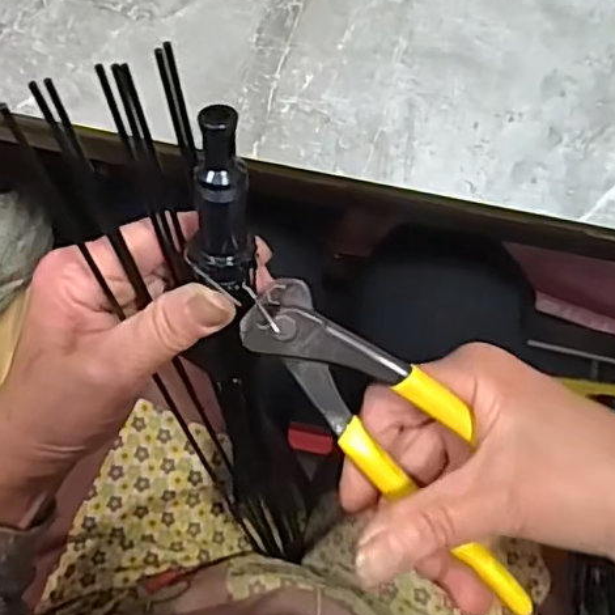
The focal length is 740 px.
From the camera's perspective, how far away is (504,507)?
276 mm

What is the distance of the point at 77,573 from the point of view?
478mm

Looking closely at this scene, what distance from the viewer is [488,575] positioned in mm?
311

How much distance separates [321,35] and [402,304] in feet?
0.852

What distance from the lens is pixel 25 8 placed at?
1.221 ft

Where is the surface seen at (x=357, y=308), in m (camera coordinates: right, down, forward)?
(0.037, -0.003, 0.581)

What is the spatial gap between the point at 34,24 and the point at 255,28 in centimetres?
11.9

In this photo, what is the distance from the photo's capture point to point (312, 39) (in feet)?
1.236

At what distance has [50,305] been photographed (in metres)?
0.287

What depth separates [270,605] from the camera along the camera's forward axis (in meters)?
0.443

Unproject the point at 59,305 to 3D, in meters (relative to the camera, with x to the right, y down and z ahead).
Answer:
(-0.098, -0.002, 0.286)

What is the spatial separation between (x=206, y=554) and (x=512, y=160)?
0.313m

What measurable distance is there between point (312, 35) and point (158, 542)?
0.327 metres

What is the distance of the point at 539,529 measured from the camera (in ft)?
0.908

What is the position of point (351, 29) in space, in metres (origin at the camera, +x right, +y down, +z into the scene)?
(0.023, -0.148, 0.378)

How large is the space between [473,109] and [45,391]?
0.246 meters

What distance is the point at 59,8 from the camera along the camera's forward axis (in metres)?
0.373
